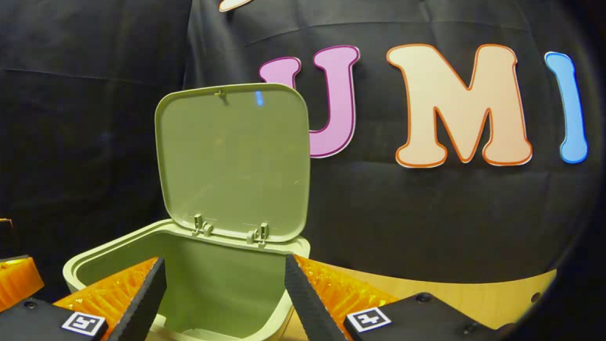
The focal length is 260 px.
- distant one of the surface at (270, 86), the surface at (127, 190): the surface at (127, 190)
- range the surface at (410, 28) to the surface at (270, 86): 468 millimetres
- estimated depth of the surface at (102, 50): 471 millimetres
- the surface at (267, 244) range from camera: 295 millimetres
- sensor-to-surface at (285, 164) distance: 271 millimetres
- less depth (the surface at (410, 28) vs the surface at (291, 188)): the surface at (291, 188)
